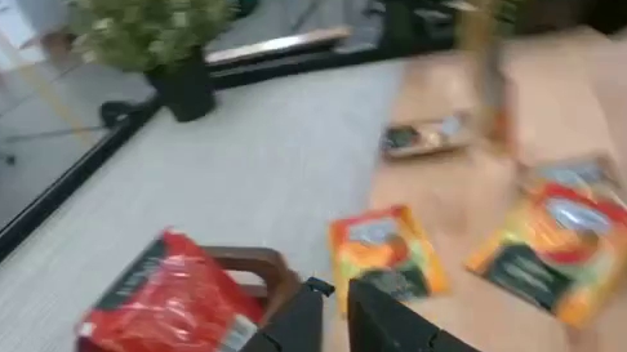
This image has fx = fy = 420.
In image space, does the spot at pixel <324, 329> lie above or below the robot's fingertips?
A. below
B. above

A. below

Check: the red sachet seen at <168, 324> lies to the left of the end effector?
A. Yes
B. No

A. Yes

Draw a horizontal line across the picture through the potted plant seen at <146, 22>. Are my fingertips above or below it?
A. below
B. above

A. below

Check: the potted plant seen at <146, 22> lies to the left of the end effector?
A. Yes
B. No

A. Yes

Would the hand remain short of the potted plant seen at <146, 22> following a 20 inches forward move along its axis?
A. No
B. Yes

A. No

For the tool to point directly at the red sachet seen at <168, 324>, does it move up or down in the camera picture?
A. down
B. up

A. down

